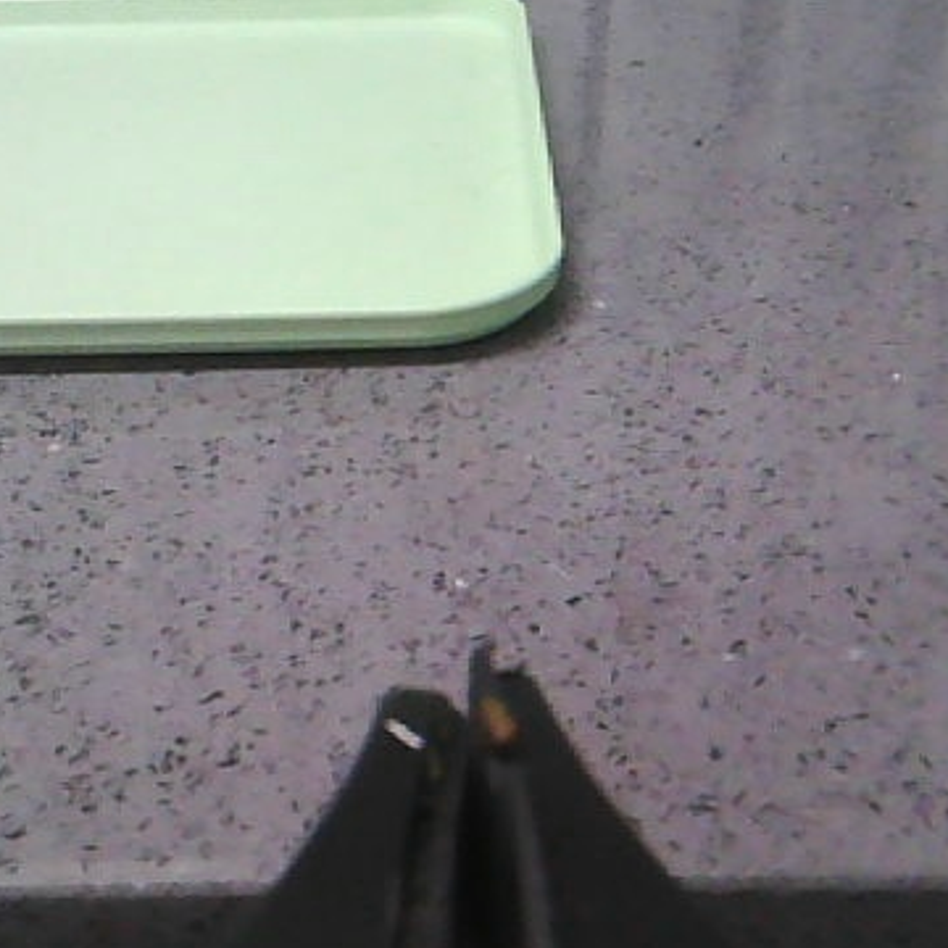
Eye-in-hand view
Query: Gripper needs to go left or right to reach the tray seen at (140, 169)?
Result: Looks like left.
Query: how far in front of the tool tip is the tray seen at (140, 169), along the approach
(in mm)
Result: Something like 286 mm.
